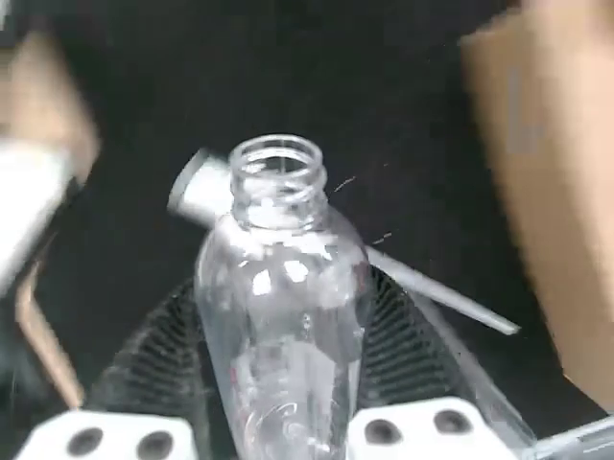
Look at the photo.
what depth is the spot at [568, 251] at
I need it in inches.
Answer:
Roughly 5.8 in.
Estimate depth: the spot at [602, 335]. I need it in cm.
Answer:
Close to 14.6 cm.
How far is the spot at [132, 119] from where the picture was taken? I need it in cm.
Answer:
About 16.9 cm from the camera.
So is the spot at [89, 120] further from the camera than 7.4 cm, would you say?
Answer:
Yep.
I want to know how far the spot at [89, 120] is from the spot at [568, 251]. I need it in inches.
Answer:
I get 7.1 in.
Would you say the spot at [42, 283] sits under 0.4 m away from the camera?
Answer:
Yep.
